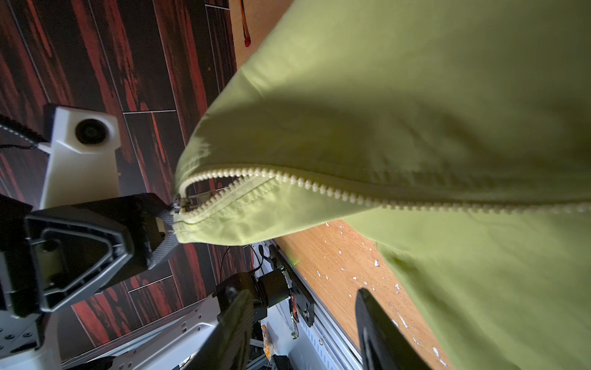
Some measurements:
**If I'm looking through this camera, how far away is point (236, 263), in centimetres? Spell it out.**
seventy-six centimetres

**Tell me the distance between point (155, 337) and point (236, 263). (Unit: centimetres) Spell it out.**
thirty-nine centimetres

**What's the depth to point (497, 322), in centimetres? Spell it out.**
thirteen centimetres

**distance from camera to point (214, 92), in centimetres? Spell it out.**
fifty-eight centimetres

**Tell me how far it is between point (304, 283) and point (497, 322). (Unit: centimetres) Spell it out.**
thirty-three centimetres

**Okay, point (304, 283) versus point (477, 299): which one's closer to the camera?**
point (477, 299)

**Give me the depth of point (155, 337). (Unit: centimetres) Spell it out.**
thirty-eight centimetres

**In this picture, how far from the camera is point (389, 256), in centimetres? Spell it out.**
twenty-one centimetres

